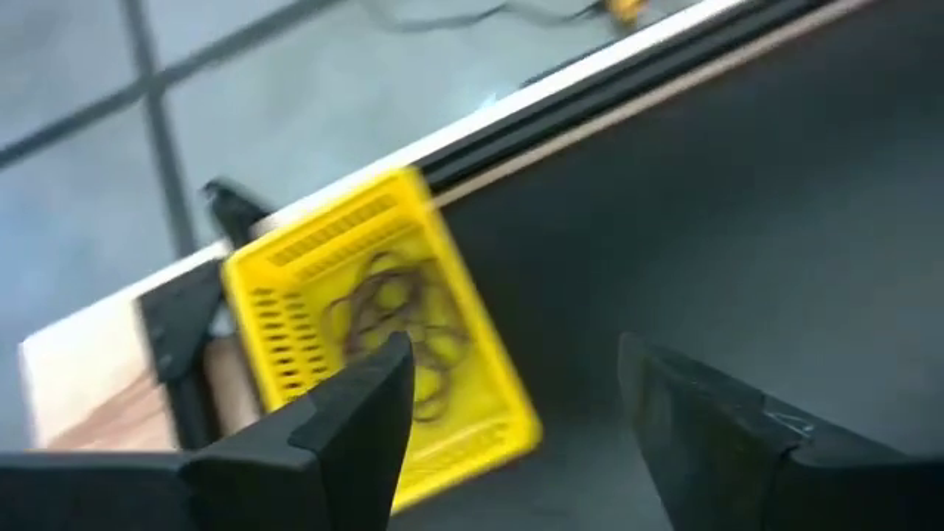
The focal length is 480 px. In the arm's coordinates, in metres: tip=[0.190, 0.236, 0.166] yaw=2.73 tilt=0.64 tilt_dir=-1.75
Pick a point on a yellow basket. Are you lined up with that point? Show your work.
Yellow basket: pixel (292, 275)
Going straight down, the gripper lands at: (545, 382)
Error right in the picture ≈ -0.140 m
Error up in the picture ≈ 0.060 m
Picture right, in the arm's axes = (cos(yaw), sin(yaw)) = (cos(2.73), sin(2.73)) = (-0.916, 0.400)
Picture up, in the arm's axes = (-sin(yaw), cos(yaw)) = (-0.400, -0.916)
Move = error right × picture right + error up × picture up = -0.140 × (-0.916, 0.400) + 0.060 × (-0.400, -0.916) = (0.104, -0.111) m
Goal = tip + move = (0.190, 0.236) + (0.104, -0.111) = (0.294, 0.125) m
Length of the move = √(0.104² + (-0.111)²) = 0.152 m
Lined up (within 0.02 m)? 0.152 ≥ 0.02, so no
